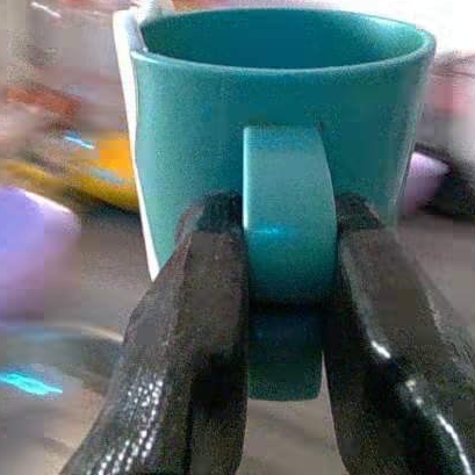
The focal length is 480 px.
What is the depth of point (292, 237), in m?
0.070
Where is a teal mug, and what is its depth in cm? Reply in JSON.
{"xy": [288, 108], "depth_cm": 9.0}
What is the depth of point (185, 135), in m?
0.099
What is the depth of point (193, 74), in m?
0.091
